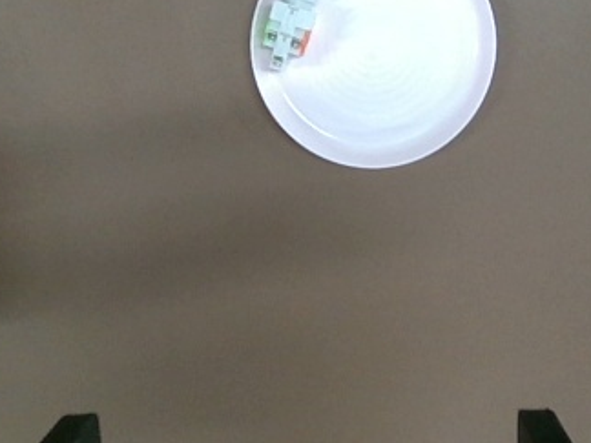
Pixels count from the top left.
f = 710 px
Could you check if the pink plate at pixel (398, 66) is closer to the camera than 130 centimetres? (Y/N)
Answer: Y.
I want to know how far the point at (528, 312) is from the camera. Report lengths in cm. Round it.
Answer: 59 centimetres.
How far from the camera would you say the point at (130, 237) is (cm)? Round it.
Answer: 60 centimetres.
Estimate how far from the lens the point at (128, 13) is. Report lengths in cm. Round it.
Answer: 55 centimetres.
Estimate the distance between the camera and the point at (347, 59). Report lengths in cm. Round it.
Answer: 54 centimetres.
The point at (387, 279) — depth (cm)? Round it.
Answer: 59 centimetres.
Say how far the pink plate at pixel (398, 66) is from the point at (528, 312). Report lengths in cm. Round it.
Answer: 23 centimetres.
